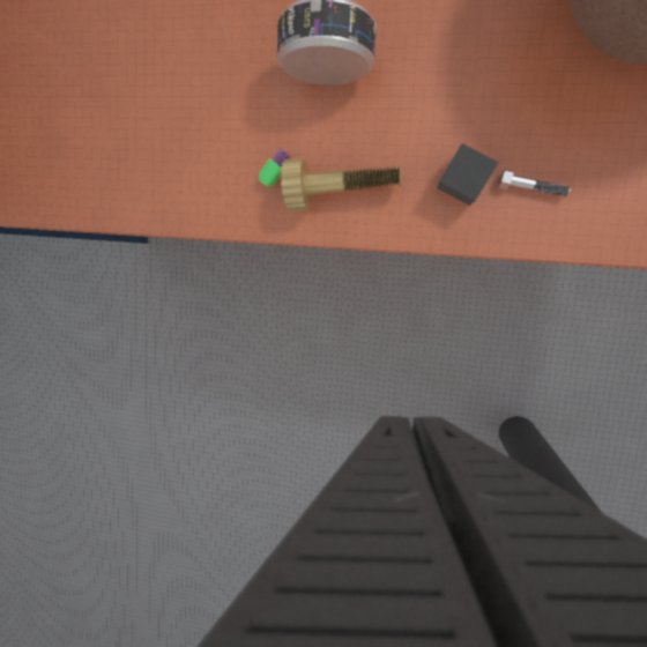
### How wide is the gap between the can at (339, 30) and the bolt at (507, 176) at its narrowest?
14.9 centimetres.

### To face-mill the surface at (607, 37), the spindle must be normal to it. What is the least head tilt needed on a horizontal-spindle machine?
12 degrees.

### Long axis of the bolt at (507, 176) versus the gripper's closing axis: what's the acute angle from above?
14 degrees.

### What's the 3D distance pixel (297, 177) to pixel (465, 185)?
14.9 centimetres.

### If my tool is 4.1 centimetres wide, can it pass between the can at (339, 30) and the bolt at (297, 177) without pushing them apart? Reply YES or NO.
YES.

